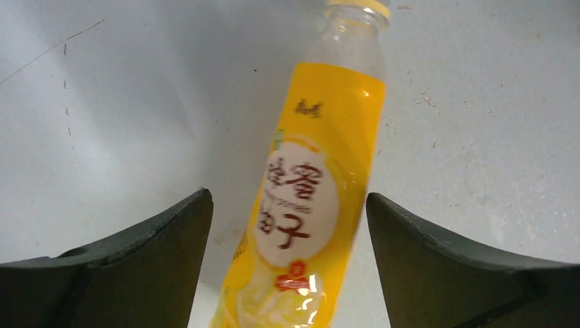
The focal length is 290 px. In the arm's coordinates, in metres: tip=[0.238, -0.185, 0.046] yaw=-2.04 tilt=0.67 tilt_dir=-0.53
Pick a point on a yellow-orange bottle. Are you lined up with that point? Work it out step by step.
Yellow-orange bottle: pixel (282, 281)
Spot straight below the gripper: (287, 199)
Error right in the image ≈ -0.003 m
Error up in the image ≈ -0.027 m
Image right, in the arm's axes = (cos(yaw), sin(yaw)) = (cos(-2.04), sin(-2.04)) = (-0.452, -0.892)
Image up, in the arm's axes = (-sin(yaw), cos(yaw)) = (0.892, -0.452)
Move = error right * image right + error up * image up = -0.003 * (-0.452, -0.892) + (-0.027) * (0.892, -0.452) = (-0.023, 0.015) m
New position = tip + move = (0.238, -0.185) + (-0.023, 0.015) = (0.215, -0.170) m
Length of the move = sqrt((-0.023)^2 + 0.015^2) = 0.027 m
Lined up (within 0.02 m)? 0.027 >= 0.02, so no
